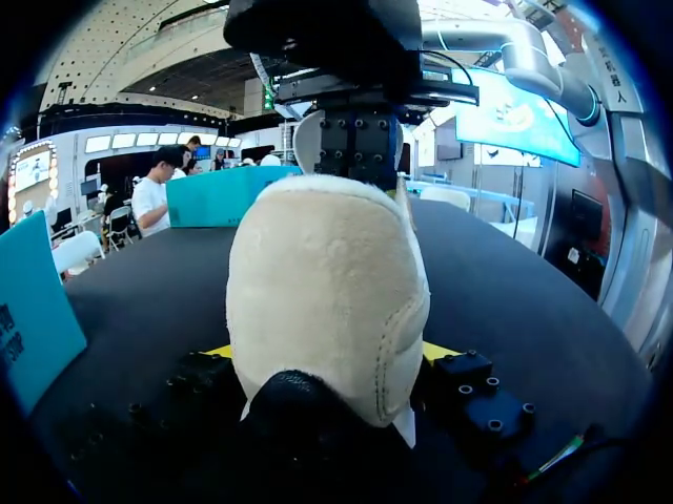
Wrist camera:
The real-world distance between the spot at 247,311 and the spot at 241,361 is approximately 0.019m.
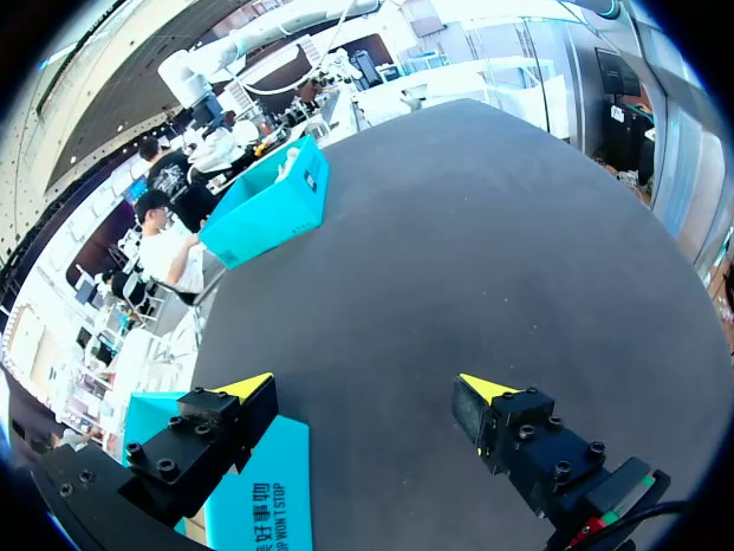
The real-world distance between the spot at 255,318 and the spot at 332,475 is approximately 0.318m.
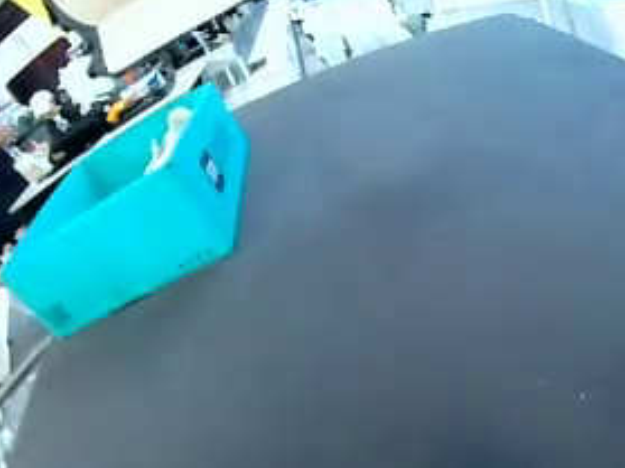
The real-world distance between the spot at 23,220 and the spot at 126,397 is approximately 2.179m.
